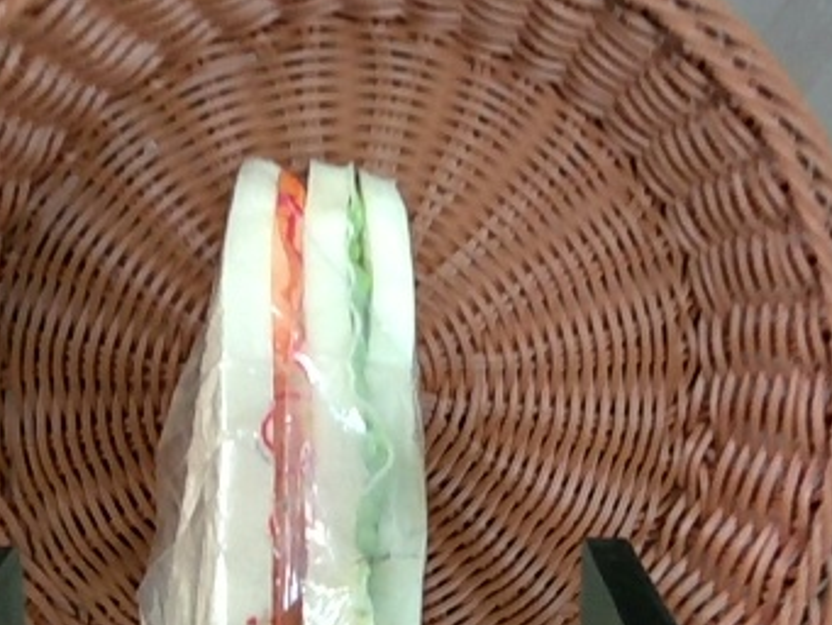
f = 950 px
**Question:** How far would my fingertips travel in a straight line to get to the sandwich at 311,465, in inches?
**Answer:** about 1.9 in

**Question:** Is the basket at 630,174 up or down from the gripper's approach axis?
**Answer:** up

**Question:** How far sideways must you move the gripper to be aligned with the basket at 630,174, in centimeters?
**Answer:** right by 9.6 cm

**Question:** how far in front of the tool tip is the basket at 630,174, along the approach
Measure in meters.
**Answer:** about 0.140 m

